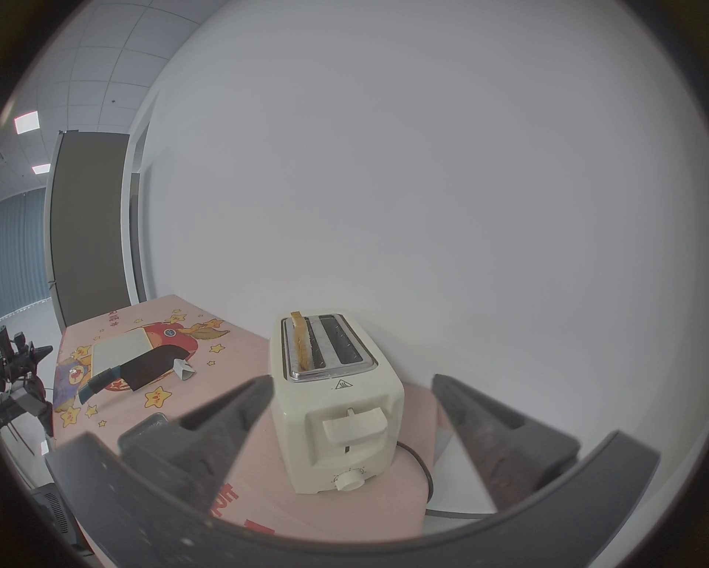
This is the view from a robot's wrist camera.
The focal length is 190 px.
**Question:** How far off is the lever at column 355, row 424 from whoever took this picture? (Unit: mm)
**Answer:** 127

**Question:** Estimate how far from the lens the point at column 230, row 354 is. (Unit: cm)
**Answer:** 40.1

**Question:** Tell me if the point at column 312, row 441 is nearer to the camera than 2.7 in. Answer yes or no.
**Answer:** No

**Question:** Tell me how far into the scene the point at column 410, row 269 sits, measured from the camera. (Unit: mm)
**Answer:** 321

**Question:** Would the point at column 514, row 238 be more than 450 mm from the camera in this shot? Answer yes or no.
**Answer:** No

